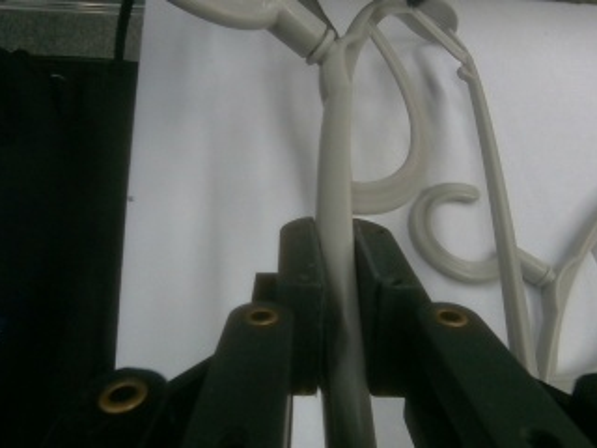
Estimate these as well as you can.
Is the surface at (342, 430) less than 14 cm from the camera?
yes
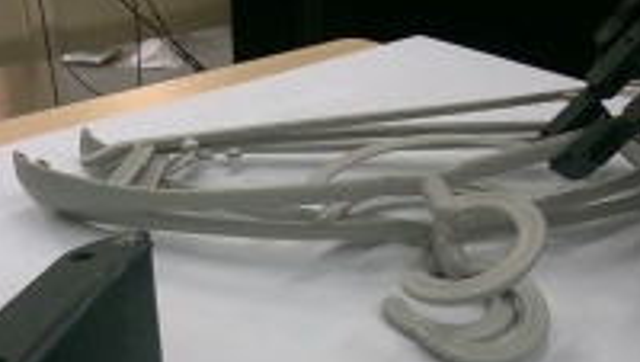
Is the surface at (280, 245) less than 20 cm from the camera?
no
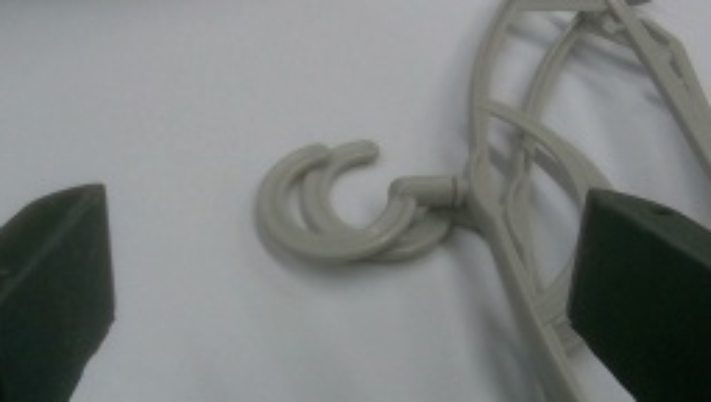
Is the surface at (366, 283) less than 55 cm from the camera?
yes
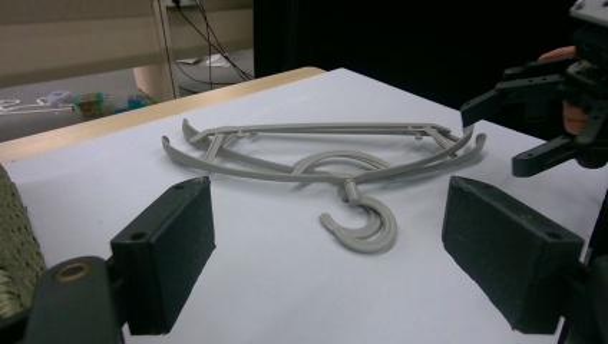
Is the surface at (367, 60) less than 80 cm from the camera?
no
